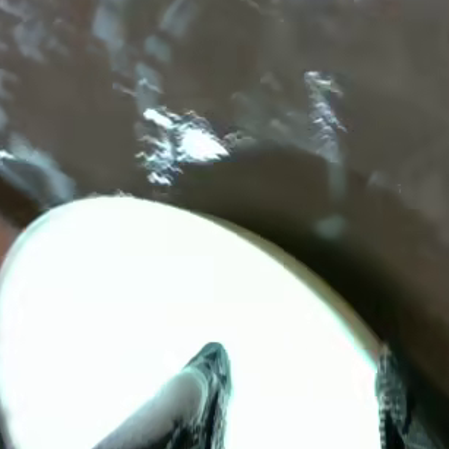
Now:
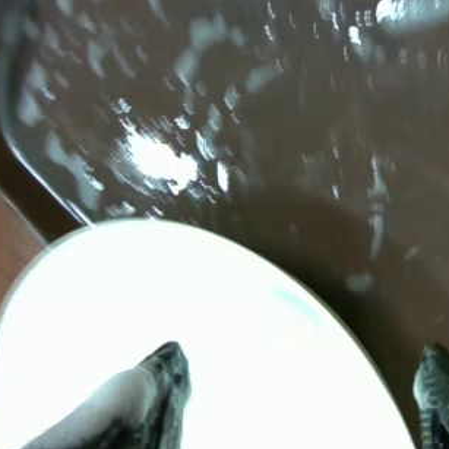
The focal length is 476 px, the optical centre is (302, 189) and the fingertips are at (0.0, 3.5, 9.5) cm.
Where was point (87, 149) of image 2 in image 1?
[50, 143]
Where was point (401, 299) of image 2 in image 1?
[377, 237]
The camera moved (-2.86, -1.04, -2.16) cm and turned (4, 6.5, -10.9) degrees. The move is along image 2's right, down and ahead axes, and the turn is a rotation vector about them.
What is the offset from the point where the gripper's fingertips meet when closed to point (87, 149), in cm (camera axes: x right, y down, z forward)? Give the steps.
Same point in image 1: (50, 143)
Lens distortion: small
With the camera's turn undone = (50, 143) rotated by (-4, -6.5, 10.9) degrees = (-10, 119)
Disparity in x = -10 - 87 = -97 px
Pixels from centre = -10 - 302 = -312 px
Depth = (focal length × move right - pixels from centre × move ahead) / disparity = (476 × (-2.86) - (-312) × (-2.16)) / (-97) = (-1361.36 - 673.92) / (-97) = -2035.28 / (-97) = 21.0 cm
Right of the camera = (x - centre x) × depth / focal length = (87 - 302) × 21.0 / 476 = -9.5 cm
Down from the camera = (y - centre y) × depth / focal length = (149 - 189) × 21.0 / 476 = -1.8 cm
Offset = (right, down, depth) - fingertips = (-9.5, -1.8, 21.0) - (0.0, 3.5, 9.5) = (-9.5, -5.3, 11.5) cm
Would closing now pinch that exact spot? no
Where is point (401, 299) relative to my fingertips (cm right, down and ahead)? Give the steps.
Same point in image 1: (377, 237)
Lens distortion: small
With the camera's turn undone = (377, 237) rotated by (-4, -6.5, 10.9) degrees = (310, 278)
Disparity in x = 310 - 401 = -91 px
Pixels from centre = 310 - 302 = 8 px
Depth = (focal length × move right - pixels from centre × move ahead) / disparity = (476 × (-2.86) - 8 × (-2.16)) / (-91) = (-1361.36 - (-17.28)) / (-91) = -1344.08 / (-91) = 14.8 cm
Right of the camera = (x - centre x) × depth / focal length = (401 - 302) × 14.8 / 476 = 3.1 cm
Down from the camera = (y - centre y) × depth / focal length = (299 - 189) × 14.8 / 476 = 3.4 cm
Offset = (right, down, depth) - fingertips = (3.1, 3.4, 14.8) - (0.0, 3.5, 9.5) = (3.1, -0.1, 5.3) cm
Would closing now pinch that exact spot? no
